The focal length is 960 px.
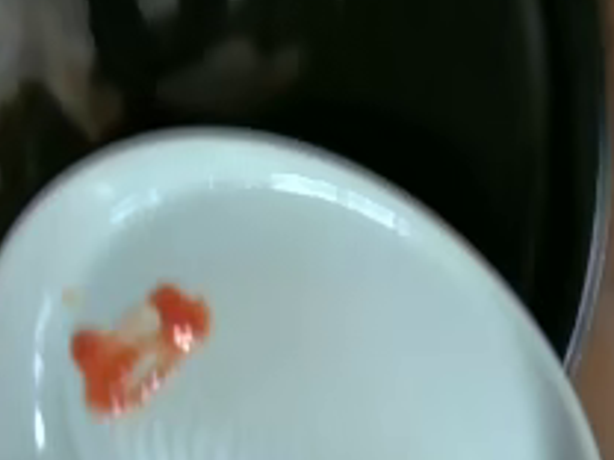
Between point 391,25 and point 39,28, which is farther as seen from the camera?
point 39,28

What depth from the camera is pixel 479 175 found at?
0.23 metres

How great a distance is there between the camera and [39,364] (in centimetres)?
28.1

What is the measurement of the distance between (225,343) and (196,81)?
0.225 ft

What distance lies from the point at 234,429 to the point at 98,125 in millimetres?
89

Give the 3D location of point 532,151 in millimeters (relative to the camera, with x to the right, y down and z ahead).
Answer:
(52, -18, 218)

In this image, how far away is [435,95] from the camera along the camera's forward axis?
8.80 inches

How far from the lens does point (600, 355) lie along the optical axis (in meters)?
0.23

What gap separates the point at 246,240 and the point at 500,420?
3.06 inches

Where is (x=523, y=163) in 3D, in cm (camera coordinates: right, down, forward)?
(5.0, -1.5, 22.0)

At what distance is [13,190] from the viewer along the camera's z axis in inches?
10.84

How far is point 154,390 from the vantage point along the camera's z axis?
27.2 cm

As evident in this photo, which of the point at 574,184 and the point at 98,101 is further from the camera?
the point at 98,101

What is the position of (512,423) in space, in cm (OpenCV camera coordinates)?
(5.0, 4.7, 22.8)

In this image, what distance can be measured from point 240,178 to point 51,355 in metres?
0.09

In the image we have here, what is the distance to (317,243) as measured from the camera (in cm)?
23.6

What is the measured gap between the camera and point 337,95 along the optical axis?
232 mm

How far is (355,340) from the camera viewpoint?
24.2 cm

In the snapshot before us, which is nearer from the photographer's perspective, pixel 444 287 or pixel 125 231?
pixel 444 287

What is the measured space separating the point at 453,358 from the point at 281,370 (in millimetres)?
49
